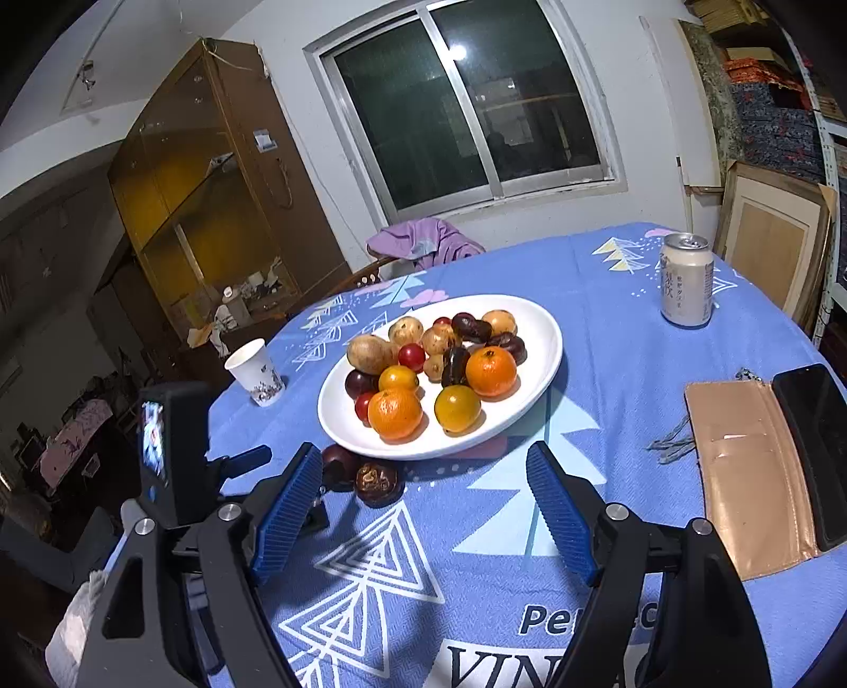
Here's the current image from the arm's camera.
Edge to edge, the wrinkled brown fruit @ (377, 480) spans 38 mm.
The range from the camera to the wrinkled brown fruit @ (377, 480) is 239 mm.
